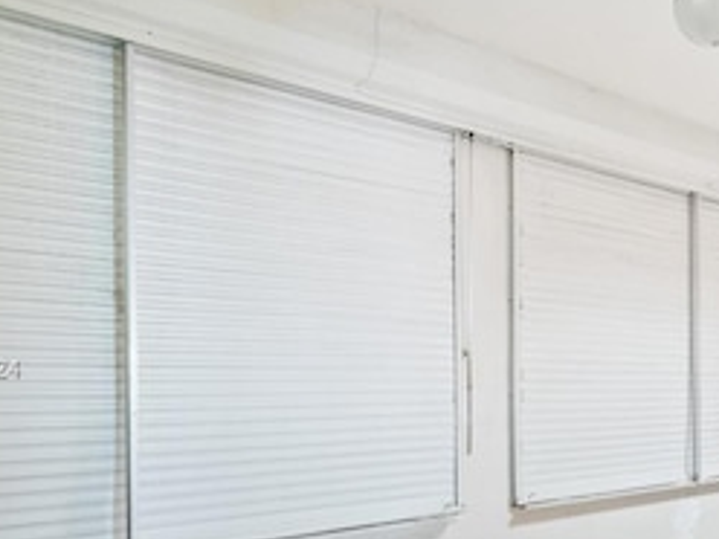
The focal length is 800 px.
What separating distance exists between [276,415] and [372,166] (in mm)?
1059

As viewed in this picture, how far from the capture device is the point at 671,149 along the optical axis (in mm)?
4155

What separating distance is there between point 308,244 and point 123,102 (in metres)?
0.74

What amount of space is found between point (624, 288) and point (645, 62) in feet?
3.73

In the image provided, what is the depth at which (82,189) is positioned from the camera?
2899mm

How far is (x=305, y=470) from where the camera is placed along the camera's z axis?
3.08 metres

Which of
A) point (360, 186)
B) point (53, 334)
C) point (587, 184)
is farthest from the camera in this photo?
point (587, 184)

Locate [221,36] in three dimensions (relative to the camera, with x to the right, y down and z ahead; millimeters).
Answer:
(-416, -775, 3083)

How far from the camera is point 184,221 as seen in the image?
9.85 ft

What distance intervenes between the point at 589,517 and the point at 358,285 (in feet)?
5.55

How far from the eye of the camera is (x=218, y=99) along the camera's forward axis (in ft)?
10.3

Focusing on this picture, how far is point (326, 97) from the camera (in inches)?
131

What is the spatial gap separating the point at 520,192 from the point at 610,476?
149 cm

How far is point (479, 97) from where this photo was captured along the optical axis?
11.6 ft

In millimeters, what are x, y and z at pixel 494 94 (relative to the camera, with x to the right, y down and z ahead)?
(609, -757, 3578)

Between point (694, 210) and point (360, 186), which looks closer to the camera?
point (360, 186)

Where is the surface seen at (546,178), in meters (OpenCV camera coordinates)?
(0.90, -0.44, 3.82)

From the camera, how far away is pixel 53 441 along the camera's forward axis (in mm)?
2748

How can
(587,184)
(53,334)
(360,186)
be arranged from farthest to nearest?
(587,184) → (360,186) → (53,334)

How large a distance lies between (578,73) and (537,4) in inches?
28.3

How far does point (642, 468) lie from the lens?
3.95 metres

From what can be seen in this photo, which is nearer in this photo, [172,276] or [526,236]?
[172,276]

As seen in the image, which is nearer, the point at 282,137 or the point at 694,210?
the point at 282,137
